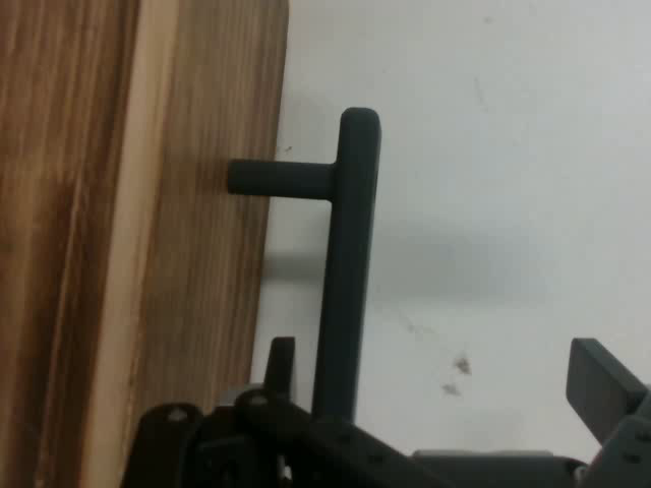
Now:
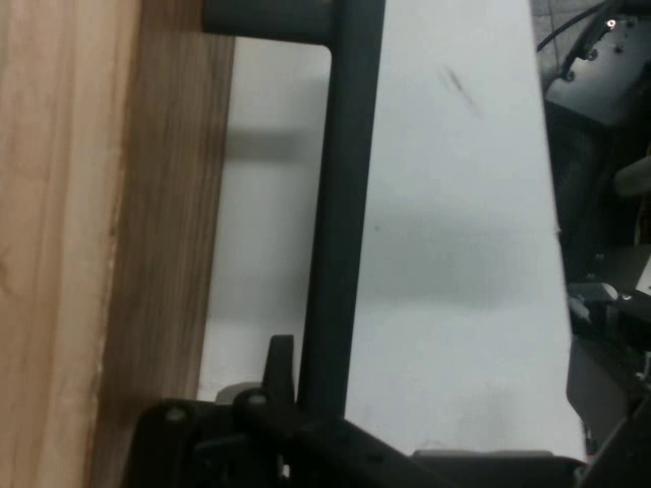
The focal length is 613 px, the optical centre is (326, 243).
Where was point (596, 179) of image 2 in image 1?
out of view
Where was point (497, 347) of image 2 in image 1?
out of view
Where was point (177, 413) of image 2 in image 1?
on the gripper
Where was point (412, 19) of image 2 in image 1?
out of view
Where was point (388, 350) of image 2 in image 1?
out of view
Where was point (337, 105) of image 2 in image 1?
moved
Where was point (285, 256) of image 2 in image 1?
out of view
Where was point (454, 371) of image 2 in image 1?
out of view
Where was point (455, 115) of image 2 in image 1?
out of view
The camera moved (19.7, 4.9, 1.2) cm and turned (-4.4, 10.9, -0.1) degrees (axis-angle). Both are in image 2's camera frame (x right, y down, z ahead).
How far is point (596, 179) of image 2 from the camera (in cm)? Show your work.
In image 1: out of view, so can't triangulate
Depth ≈ 68.7 cm
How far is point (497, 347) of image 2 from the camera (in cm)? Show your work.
In image 1: out of view, so can't triangulate
Depth ≈ 25.3 cm
